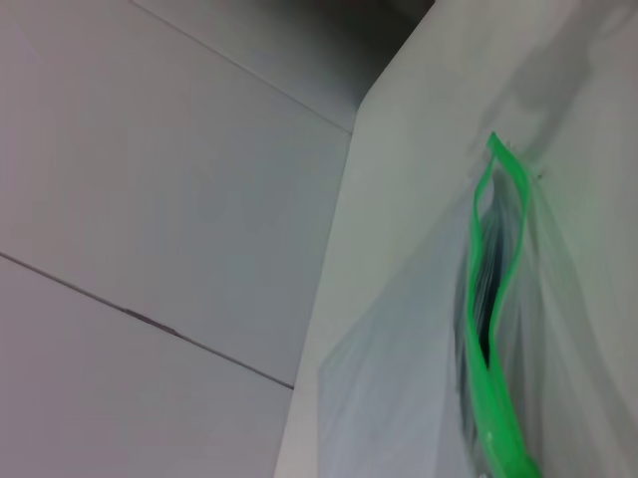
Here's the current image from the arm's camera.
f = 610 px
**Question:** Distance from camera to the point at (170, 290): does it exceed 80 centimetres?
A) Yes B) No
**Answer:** B) No

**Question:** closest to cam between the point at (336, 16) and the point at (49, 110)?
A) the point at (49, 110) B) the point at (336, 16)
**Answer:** A) the point at (49, 110)

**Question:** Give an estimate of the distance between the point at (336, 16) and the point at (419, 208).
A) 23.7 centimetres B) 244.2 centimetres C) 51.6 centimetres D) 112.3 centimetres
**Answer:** C) 51.6 centimetres

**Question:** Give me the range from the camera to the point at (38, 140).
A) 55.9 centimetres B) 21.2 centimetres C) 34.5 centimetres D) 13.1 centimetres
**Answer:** A) 55.9 centimetres

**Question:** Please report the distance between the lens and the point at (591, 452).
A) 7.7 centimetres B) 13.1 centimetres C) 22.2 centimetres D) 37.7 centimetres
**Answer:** C) 22.2 centimetres

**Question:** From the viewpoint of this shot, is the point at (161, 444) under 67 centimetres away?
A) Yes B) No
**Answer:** A) Yes

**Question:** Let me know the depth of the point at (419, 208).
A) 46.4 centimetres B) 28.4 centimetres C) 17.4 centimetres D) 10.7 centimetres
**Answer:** A) 46.4 centimetres

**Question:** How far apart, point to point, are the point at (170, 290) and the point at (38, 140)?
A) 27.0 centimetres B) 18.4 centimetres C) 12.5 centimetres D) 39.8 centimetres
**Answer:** B) 18.4 centimetres

